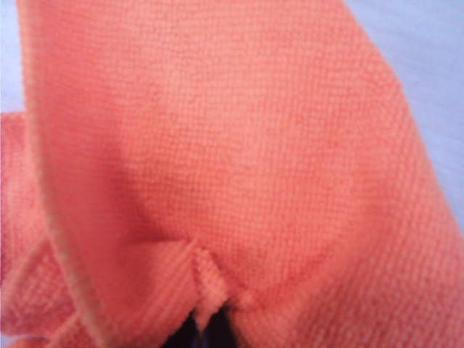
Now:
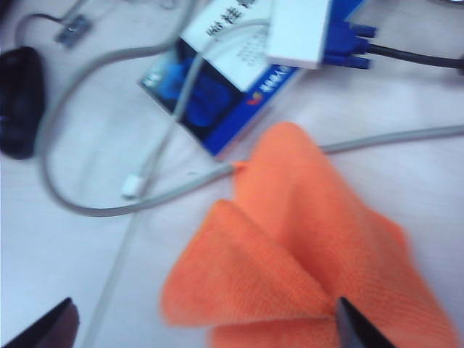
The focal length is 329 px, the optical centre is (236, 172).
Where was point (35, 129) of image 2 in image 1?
out of view
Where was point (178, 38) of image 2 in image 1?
out of view
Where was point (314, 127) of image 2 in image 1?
out of view
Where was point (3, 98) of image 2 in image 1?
out of view
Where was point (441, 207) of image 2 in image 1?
out of view
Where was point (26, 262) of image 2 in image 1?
out of view
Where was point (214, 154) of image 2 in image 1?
out of view
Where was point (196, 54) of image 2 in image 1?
out of view
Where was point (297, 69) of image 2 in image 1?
out of view
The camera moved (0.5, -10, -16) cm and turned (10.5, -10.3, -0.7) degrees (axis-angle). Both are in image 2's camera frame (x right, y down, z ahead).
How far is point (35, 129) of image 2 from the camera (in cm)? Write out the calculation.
Same point in image 1: out of view, so can't triangulate
Depth ≈ 30.1 cm
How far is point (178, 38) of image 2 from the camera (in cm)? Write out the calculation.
Same point in image 1: out of view, so can't triangulate
Depth ≈ 27.9 cm
